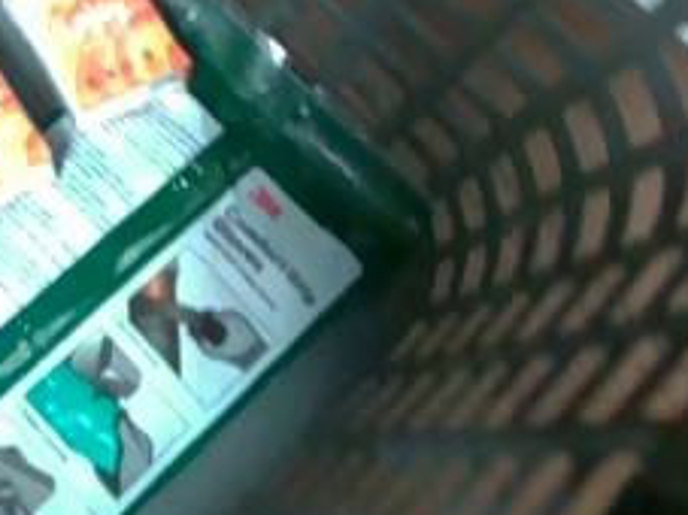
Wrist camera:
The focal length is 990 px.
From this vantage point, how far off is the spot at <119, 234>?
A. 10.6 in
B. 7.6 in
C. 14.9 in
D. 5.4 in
C
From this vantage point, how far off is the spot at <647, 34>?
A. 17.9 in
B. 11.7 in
B
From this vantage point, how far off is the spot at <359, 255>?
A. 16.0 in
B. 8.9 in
A
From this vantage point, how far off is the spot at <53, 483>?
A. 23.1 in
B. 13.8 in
B
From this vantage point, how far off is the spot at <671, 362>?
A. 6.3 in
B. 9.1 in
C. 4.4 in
B
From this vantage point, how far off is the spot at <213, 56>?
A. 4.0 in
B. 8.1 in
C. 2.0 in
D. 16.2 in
D
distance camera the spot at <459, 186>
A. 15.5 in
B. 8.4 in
A
